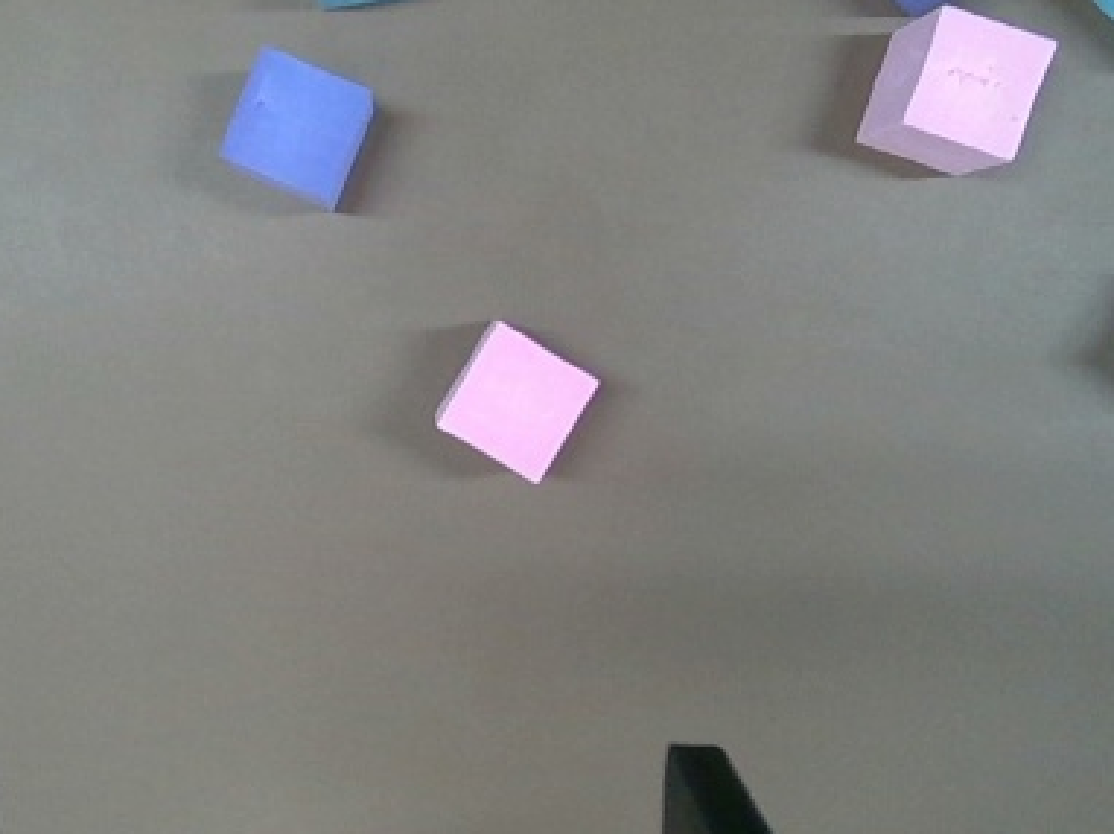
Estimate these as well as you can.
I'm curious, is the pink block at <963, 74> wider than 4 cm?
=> Yes.
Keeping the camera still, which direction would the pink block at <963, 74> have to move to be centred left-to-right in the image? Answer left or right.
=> Left.
